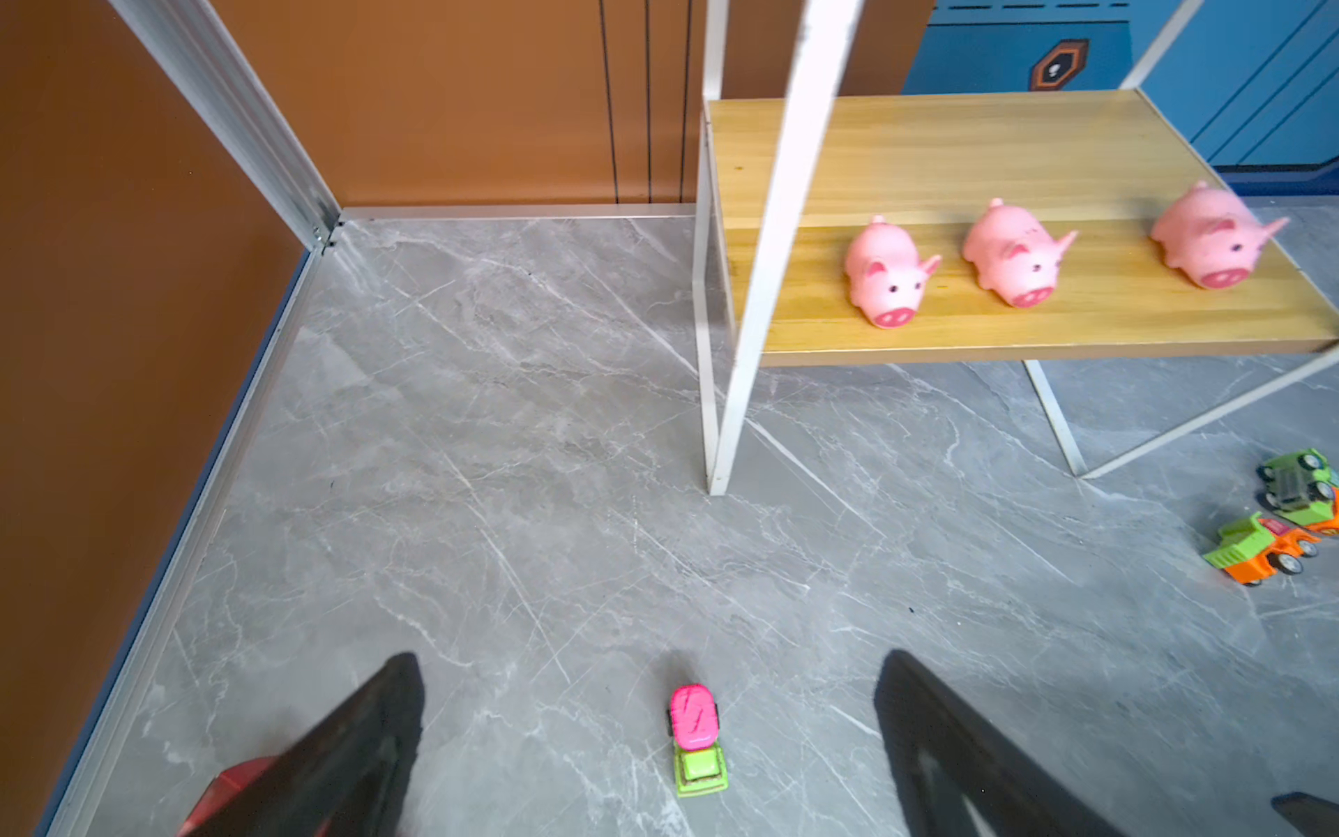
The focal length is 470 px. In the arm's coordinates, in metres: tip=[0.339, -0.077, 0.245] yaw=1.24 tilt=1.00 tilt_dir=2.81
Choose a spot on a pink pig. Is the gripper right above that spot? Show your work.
Pink pig: at (1011, 248)
Where the gripper would land: (647, 700)
Gap right in the picture ≈ 0.166 m
Gap up in the picture ≈ 0.162 m
Picture right, in the arm's axes = (cos(yaw), sin(yaw)) = (cos(1.24), sin(1.24)) = (0.325, 0.946)
Picture up, in the arm's axes = (-sin(yaw), cos(yaw)) = (-0.946, 0.325)
Move = gap right · picture right + gap up · picture up = 0.166 · (0.325, 0.946) + 0.162 · (-0.946, 0.325) = (-0.099, 0.210) m
New position = tip + move = (0.339, -0.077) + (-0.099, 0.210) = (0.240, 0.133) m
Length of the move = √((-0.099)² + 0.210²) = 0.232 m
Lined up (within 0.02 m)? 0.232 ≥ 0.02, so no
